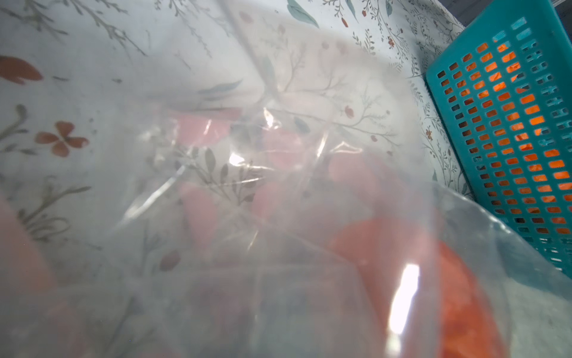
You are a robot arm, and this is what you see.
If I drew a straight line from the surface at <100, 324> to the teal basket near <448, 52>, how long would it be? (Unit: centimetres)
Roughly 35.5 cm.
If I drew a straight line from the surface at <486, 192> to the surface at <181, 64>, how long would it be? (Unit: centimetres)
Roughly 33.6 cm.
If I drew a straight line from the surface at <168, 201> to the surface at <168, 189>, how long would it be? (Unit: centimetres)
Roughly 0.5 cm.
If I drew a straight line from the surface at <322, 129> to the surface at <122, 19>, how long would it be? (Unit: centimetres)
Roughly 11.8 cm.
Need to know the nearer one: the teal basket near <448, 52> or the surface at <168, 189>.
The surface at <168, 189>.
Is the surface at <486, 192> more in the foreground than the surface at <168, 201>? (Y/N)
N.
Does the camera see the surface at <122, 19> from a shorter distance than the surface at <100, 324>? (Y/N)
N.
